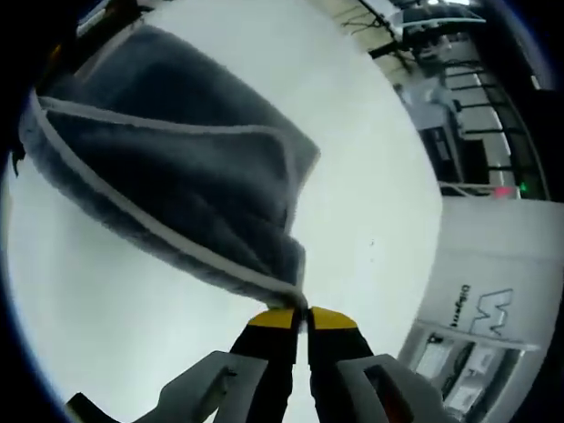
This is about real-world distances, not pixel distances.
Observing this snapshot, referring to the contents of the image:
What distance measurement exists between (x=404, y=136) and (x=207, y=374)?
61.8cm

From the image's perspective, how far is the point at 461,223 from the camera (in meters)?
1.59

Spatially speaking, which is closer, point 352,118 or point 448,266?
point 352,118

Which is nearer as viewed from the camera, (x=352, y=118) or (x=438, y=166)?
(x=352, y=118)

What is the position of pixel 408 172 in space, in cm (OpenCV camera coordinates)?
(35.7, -11.6, 45.5)

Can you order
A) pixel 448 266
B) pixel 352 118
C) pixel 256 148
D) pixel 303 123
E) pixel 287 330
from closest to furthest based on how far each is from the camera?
pixel 287 330
pixel 256 148
pixel 303 123
pixel 352 118
pixel 448 266

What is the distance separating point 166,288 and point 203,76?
235 millimetres

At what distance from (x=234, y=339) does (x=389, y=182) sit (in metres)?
0.43

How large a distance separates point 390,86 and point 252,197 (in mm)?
560

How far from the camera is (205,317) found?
0.606 ft

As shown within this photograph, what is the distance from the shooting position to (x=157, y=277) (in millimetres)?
160

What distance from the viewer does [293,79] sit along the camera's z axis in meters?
0.24

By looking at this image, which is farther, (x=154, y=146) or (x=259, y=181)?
(x=259, y=181)

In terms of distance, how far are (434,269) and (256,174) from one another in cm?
259.2

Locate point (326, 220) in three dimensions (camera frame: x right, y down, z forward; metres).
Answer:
(0.065, 0.013, 0.278)

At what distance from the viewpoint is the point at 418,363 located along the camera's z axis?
43.48 inches

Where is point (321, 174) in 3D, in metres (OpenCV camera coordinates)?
(0.057, -0.054, 0.272)

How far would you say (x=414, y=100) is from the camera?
1594mm

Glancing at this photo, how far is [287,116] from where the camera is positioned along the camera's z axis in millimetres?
241

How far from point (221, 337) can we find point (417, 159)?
68.4 cm

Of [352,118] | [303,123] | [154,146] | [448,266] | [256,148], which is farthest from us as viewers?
[448,266]

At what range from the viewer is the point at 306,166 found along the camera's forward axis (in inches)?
9.70

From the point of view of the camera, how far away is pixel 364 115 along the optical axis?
0.34 m
